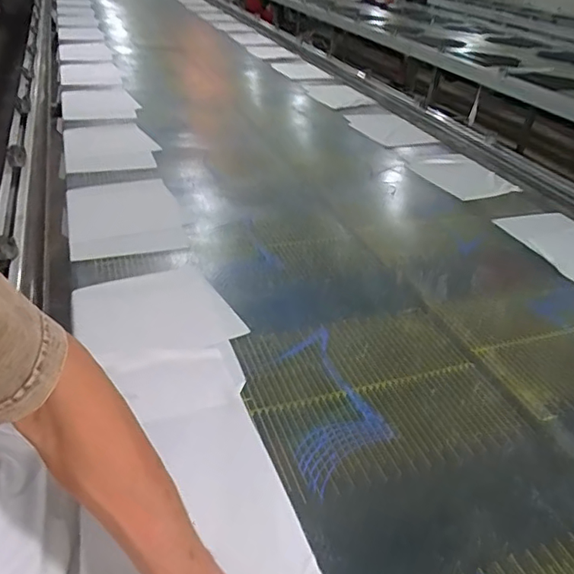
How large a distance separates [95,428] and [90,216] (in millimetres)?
711

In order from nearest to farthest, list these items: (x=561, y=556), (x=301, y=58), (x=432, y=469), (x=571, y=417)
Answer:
(x=561, y=556) < (x=432, y=469) < (x=571, y=417) < (x=301, y=58)

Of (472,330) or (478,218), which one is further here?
(478,218)

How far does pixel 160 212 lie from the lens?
3.419 ft

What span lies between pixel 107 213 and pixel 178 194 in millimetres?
163

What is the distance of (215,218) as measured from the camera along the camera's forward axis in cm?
103.6

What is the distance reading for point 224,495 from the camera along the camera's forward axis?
55.3 cm

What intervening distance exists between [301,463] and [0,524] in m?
0.302

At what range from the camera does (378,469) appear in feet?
1.938

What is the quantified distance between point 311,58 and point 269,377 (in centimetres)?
181.1

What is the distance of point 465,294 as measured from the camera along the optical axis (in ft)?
3.032

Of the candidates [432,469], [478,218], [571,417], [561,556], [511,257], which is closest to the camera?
[561,556]

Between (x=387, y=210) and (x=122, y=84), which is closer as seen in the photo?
(x=387, y=210)

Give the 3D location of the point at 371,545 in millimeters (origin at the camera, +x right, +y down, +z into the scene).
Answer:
(84, 259, 517)

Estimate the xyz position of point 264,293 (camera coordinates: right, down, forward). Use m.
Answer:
(-0.037, 0.011, 0.839)

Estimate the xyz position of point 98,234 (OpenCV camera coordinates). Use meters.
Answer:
(-0.348, -0.096, 0.953)

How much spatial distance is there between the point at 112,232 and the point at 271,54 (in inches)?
69.22

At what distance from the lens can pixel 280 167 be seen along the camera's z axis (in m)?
1.293

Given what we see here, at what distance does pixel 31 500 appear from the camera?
521 mm

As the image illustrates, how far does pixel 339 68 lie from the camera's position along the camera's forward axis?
2006 mm

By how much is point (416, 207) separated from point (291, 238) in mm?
386

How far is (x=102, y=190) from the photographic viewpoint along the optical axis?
1078mm

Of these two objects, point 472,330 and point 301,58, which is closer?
point 472,330
